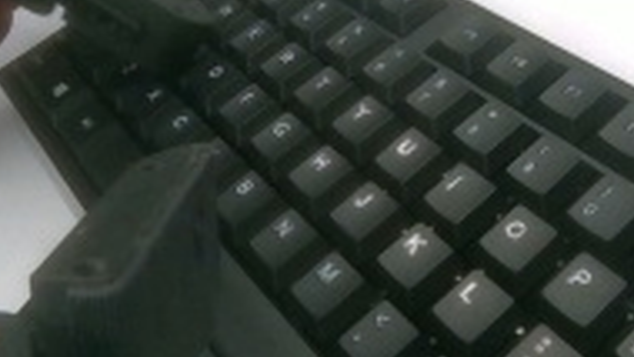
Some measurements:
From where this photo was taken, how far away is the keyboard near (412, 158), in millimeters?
around 184 millimeters

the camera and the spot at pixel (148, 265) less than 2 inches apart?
no

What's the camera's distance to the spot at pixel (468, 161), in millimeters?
around 183 millimeters

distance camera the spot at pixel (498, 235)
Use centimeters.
around 16.3 centimeters

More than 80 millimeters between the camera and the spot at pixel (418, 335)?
yes

